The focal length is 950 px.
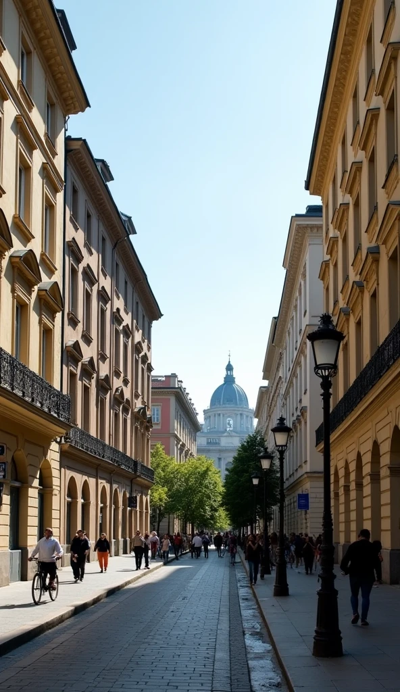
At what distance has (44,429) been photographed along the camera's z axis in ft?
88.3

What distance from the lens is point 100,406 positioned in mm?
42969

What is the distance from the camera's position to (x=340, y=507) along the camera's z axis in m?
34.4

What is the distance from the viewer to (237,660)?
1236 cm

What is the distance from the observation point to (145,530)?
60688mm

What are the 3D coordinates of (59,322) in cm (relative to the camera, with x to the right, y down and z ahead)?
(-457, -76, 3078)

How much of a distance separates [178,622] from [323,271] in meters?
24.3

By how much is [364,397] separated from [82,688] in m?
16.6

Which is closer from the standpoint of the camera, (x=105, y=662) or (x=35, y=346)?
(x=105, y=662)

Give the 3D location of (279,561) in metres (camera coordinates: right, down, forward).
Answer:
(1.93, 5.22, 22.92)

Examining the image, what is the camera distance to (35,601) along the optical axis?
18.7 metres

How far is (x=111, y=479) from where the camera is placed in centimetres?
4512

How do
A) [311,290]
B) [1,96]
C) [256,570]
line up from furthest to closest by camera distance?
1. [311,290]
2. [256,570]
3. [1,96]

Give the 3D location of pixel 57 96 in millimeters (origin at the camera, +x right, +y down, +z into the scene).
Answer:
(-4602, -8078, 30578)

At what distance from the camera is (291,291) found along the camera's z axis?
6062cm

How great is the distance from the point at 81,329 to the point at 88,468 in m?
5.98

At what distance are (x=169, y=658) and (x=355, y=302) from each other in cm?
1850

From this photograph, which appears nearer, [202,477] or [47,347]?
[47,347]

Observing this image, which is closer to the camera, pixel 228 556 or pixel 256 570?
pixel 256 570

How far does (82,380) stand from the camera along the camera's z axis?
3756 centimetres

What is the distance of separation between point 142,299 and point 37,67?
31.6 metres

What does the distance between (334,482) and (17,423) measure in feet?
53.9

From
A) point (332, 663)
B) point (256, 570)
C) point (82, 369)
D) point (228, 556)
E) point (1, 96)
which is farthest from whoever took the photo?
point (228, 556)
